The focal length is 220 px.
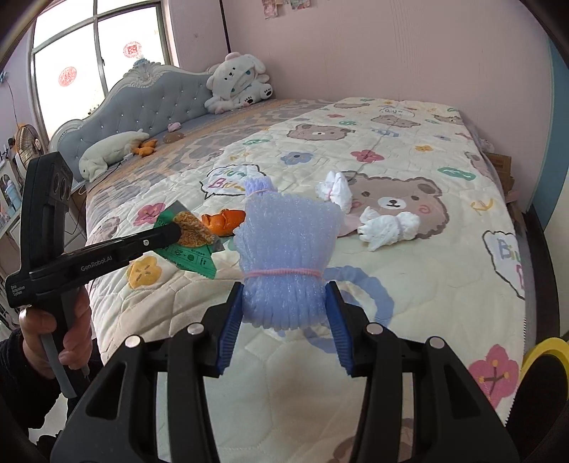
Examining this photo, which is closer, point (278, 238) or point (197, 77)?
point (278, 238)

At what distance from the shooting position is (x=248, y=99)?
1776 mm

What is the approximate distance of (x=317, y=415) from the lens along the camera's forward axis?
12.2 cm

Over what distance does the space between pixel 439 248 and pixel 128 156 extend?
64.93 inches

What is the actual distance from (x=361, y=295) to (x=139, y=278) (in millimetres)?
289

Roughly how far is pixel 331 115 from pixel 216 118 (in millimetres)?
1048

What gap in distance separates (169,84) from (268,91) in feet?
3.10

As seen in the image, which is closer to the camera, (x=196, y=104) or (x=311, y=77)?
(x=311, y=77)

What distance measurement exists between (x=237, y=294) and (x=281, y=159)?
473mm

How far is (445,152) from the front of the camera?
480 millimetres

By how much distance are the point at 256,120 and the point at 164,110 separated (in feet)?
3.44

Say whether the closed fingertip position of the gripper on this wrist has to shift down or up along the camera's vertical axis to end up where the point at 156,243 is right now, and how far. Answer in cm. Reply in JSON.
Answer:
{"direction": "up", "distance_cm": 2.6}

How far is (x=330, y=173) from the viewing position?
1.184 ft

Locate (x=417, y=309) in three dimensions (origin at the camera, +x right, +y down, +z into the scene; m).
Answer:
(0.132, 0.079, 0.181)

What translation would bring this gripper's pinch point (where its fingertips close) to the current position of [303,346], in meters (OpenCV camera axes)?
(0.014, 0.065, 0.044)

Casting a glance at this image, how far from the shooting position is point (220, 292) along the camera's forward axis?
23.2 cm

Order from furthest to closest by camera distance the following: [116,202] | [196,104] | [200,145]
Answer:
[196,104]
[200,145]
[116,202]

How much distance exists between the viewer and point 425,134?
2.064 ft

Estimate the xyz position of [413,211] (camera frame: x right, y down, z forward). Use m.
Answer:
(0.199, -0.030, 0.299)

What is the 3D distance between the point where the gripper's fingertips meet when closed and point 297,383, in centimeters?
8.8

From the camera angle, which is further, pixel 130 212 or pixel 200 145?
pixel 200 145

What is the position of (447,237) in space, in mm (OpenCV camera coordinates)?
(231, 9, 249)

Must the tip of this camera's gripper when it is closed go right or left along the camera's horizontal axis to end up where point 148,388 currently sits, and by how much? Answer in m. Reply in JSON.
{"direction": "left", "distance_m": 0.048}

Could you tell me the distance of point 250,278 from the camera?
0.360 feet

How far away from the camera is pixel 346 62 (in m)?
1.26

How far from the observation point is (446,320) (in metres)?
0.16

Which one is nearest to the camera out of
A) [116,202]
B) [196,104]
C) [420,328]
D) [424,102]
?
[420,328]
